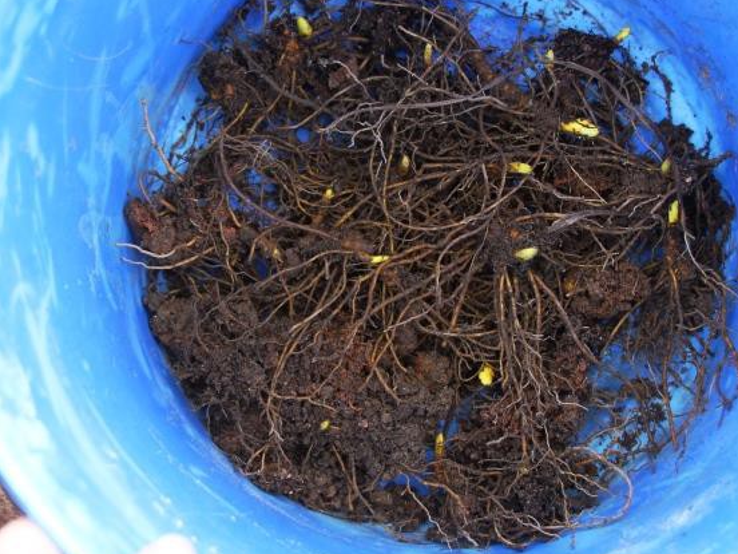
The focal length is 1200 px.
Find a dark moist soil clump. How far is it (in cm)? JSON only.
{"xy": [439, 264], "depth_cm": 39.6}
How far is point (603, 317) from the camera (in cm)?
40.6
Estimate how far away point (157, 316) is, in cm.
38.8
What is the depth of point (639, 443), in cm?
40.3
